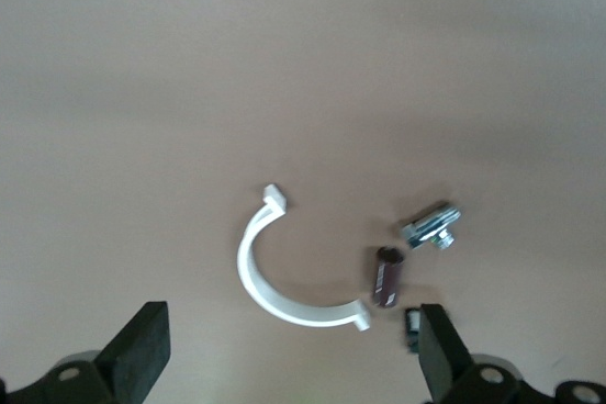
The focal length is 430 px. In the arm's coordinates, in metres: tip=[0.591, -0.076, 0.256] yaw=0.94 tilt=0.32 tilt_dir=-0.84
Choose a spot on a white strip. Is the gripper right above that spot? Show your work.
White strip: pixel (289, 310)
Where the gripper would land: (327, 125)
Offset right in the image ≈ -0.046 m
Offset up in the image ≈ -0.218 m
Image right, in the arm's axes = (cos(yaw), sin(yaw)) = (cos(0.94), sin(0.94)) = (0.590, 0.808)
Image up, in the arm's axes = (-sin(yaw), cos(yaw)) = (-0.808, 0.590)
Move = offset right * image right + offset up * image up = -0.046 * (0.590, 0.808) + (-0.218) * (-0.808, 0.590) = (0.149, -0.166) m
Goal = tip + move = (0.591, -0.076) + (0.149, -0.166) = (0.740, -0.242) m
Length of the move = sqrt(0.149^2 + (-0.166)^2) = 0.223 m
Lined up (within 0.02 m)? 0.223 >= 0.02, so no
